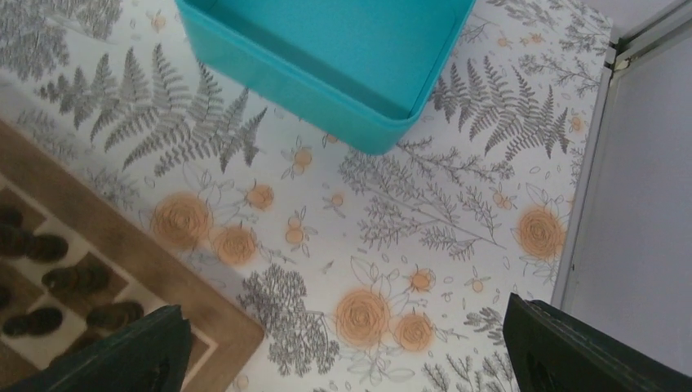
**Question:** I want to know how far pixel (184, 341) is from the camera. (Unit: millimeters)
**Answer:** 94 mm

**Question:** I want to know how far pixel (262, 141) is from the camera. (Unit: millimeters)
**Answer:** 269 mm

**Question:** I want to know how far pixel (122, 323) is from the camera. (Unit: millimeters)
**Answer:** 188 mm

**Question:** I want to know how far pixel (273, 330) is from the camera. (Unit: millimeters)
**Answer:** 242 mm

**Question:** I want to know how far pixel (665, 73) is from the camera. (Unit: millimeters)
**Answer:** 357 mm

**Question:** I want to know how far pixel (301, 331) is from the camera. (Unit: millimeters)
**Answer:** 245 mm

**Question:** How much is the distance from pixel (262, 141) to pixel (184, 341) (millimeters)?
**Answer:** 195 mm

